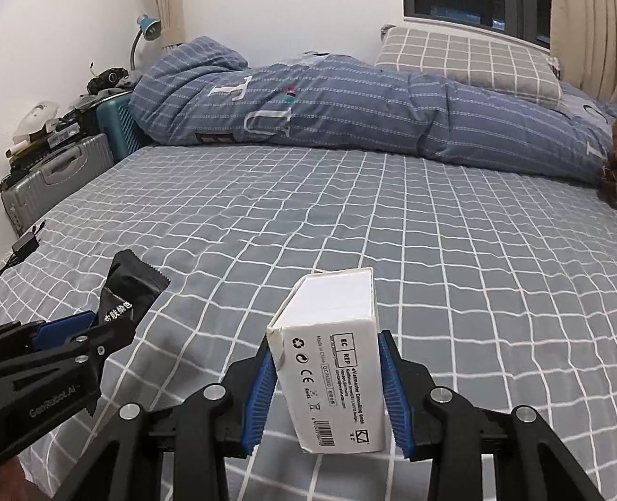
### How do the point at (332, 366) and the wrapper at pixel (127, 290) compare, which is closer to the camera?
the point at (332, 366)

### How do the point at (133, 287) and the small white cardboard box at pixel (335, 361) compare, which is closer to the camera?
the small white cardboard box at pixel (335, 361)

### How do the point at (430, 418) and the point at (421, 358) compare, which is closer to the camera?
the point at (430, 418)

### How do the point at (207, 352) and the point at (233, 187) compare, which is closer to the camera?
the point at (207, 352)

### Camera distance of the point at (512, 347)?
About 21.3 centimeters from the camera.

